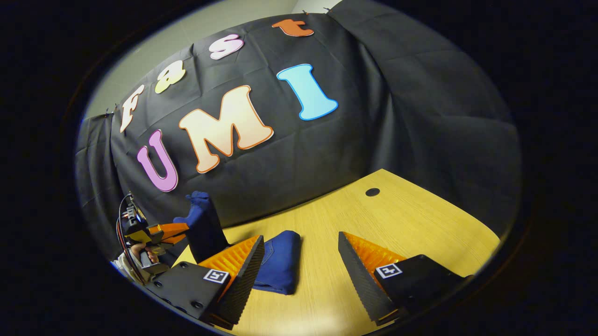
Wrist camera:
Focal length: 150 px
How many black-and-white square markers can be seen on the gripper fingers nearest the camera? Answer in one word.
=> Two
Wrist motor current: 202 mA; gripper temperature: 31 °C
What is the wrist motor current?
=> The wrist motor current is 202 mA.
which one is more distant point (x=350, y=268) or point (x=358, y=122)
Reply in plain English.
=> Of point (x=350, y=268) and point (x=358, y=122), the more remote from the camera is point (x=358, y=122).
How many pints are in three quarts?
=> Six pints
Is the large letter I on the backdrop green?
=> No, the large letter I is light blue.
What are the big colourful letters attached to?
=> The dark cloth backdrop
